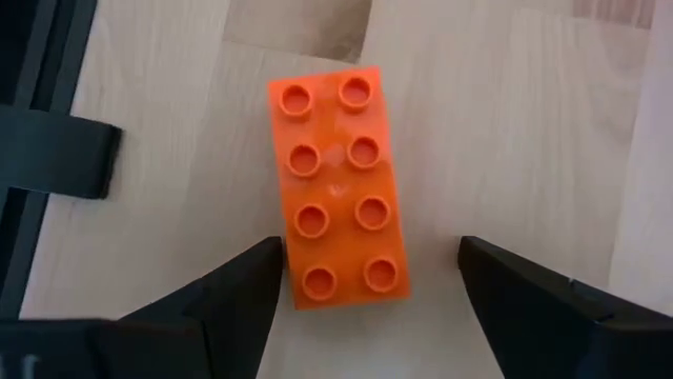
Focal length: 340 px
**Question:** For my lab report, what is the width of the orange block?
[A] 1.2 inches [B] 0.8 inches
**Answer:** [A]

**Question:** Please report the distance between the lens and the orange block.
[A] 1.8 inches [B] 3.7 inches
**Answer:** [B]

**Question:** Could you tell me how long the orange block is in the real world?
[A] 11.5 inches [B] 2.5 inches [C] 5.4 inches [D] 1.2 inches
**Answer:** [B]

